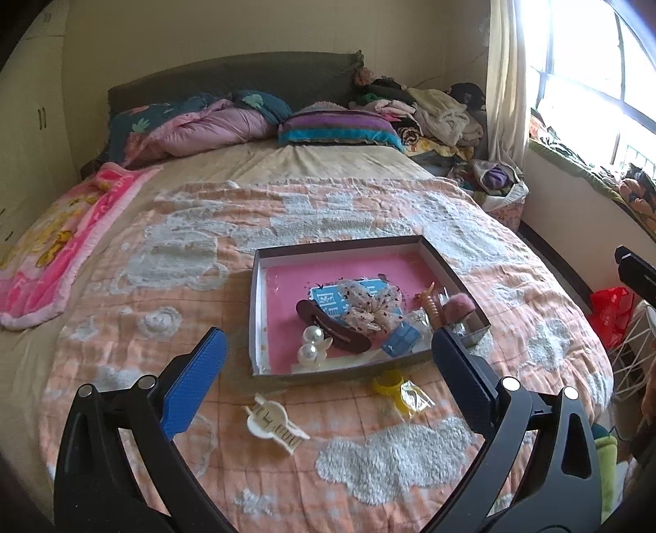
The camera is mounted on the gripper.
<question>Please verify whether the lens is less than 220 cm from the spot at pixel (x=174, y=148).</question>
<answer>Yes.</answer>
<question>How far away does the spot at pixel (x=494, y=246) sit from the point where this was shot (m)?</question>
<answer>0.494 m.</answer>
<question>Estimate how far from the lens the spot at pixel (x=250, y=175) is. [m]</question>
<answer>0.771 m.</answer>
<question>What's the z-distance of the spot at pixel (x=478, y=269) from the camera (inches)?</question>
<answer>17.0 in.</answer>
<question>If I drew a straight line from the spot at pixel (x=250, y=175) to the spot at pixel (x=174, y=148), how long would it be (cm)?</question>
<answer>59.4 cm.</answer>
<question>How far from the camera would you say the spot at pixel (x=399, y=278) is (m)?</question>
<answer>0.405 m.</answer>
